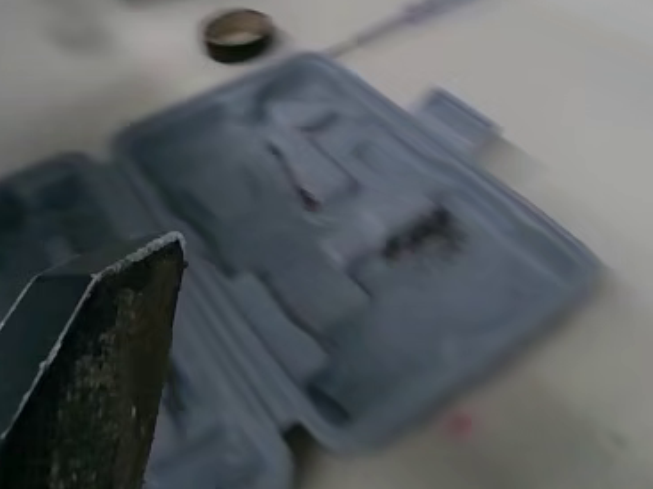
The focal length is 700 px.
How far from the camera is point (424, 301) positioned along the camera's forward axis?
0.813 ft

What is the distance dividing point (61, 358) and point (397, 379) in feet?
0.567

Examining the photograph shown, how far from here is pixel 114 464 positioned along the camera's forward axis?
0.076 meters

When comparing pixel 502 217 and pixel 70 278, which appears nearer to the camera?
pixel 70 278

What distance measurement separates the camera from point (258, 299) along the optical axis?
0.819 ft

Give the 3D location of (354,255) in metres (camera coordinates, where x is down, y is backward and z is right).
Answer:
(0.004, -0.265, 0.011)

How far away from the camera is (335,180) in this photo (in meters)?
0.295

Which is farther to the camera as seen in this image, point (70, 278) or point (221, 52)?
point (221, 52)

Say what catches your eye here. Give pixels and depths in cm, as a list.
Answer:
- tool case (321, 212): 28.4 cm

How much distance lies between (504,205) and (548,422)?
0.089m

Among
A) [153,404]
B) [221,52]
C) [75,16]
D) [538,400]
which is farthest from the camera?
[75,16]

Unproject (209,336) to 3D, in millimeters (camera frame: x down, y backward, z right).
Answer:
(31, -242, -40)

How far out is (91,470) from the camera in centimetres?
7.0

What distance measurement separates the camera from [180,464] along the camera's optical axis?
216mm

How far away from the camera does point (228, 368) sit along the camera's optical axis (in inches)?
9.17

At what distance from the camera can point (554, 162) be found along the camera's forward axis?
0.959ft

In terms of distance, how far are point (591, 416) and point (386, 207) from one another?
11.1cm

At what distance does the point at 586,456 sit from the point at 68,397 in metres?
0.181
